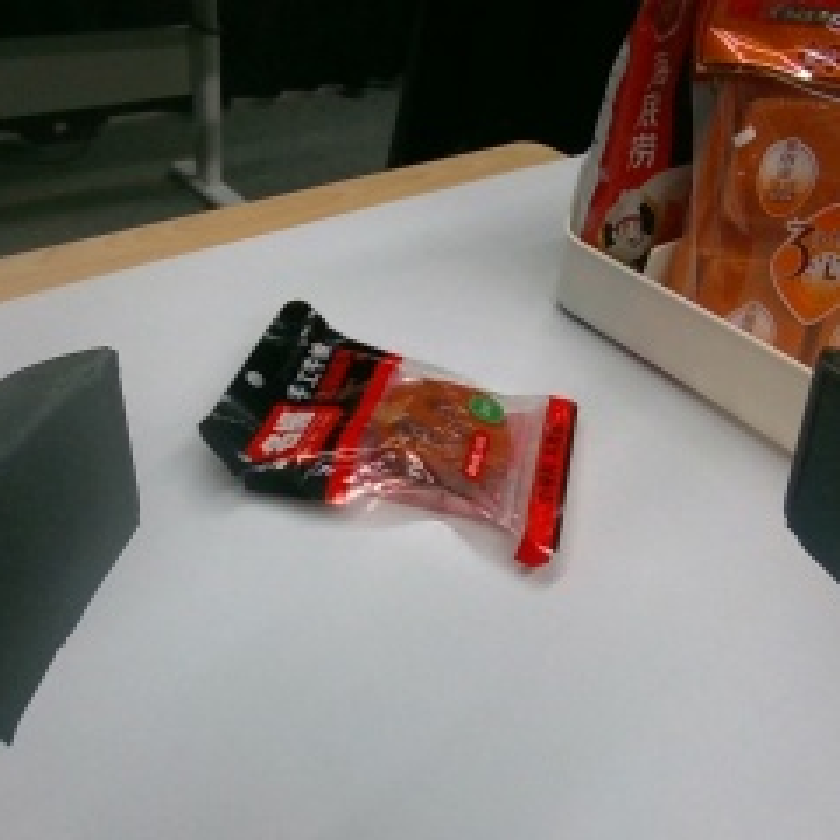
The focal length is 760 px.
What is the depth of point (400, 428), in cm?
32.5
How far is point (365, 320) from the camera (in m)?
0.422
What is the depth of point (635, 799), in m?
0.238
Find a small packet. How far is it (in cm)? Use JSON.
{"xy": [341, 425], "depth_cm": 32.7}
